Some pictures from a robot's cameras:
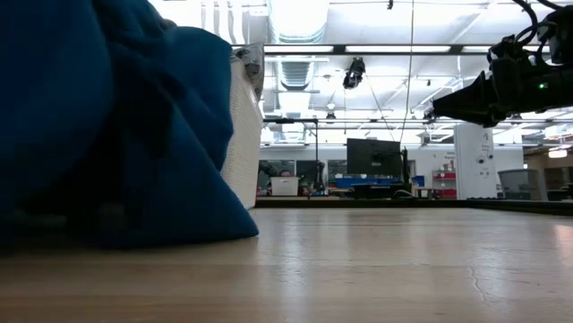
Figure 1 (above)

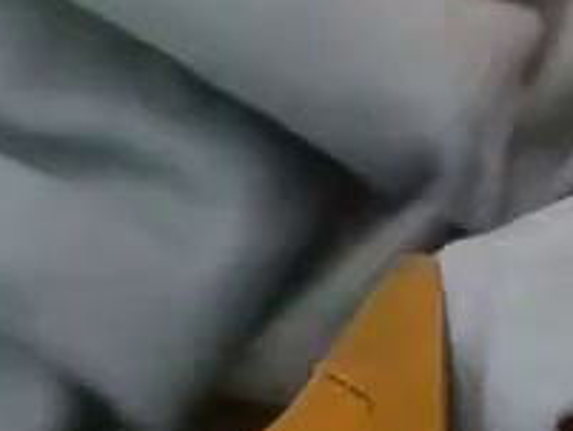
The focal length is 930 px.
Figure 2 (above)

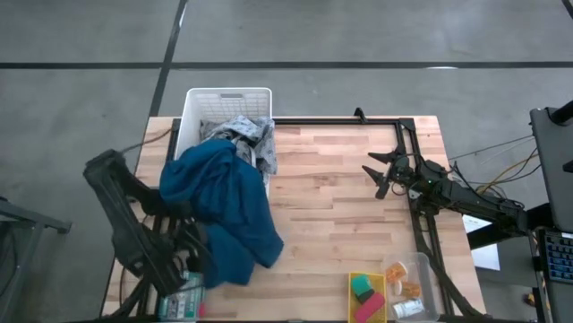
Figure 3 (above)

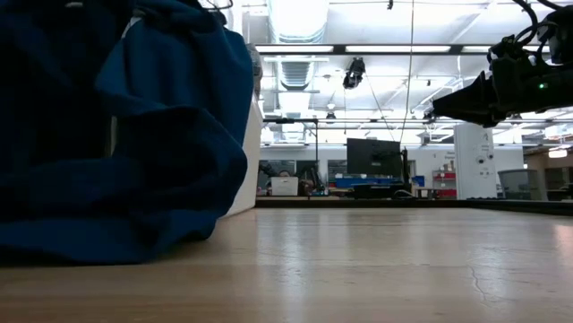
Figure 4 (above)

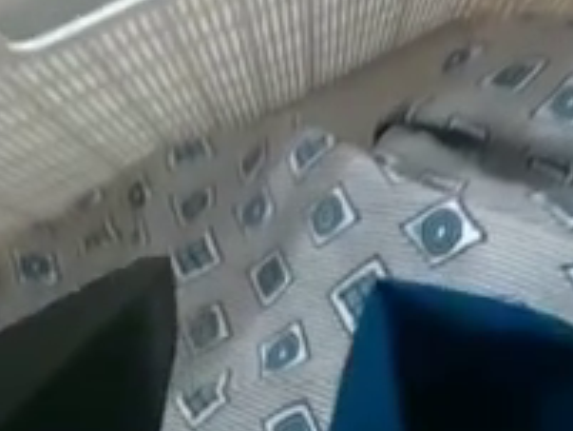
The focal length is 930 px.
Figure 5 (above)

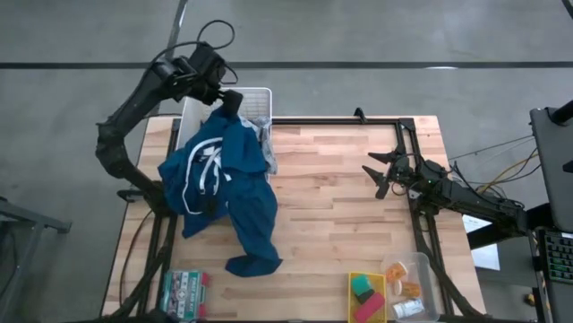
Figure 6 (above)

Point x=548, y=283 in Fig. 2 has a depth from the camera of 8.8 cm.
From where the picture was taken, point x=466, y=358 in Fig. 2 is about 8.2 cm away.
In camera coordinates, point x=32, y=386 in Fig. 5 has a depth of 7.4 cm.
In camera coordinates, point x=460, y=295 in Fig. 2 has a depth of 9.2 cm.
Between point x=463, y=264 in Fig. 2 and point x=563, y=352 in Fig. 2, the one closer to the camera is point x=563, y=352 in Fig. 2.
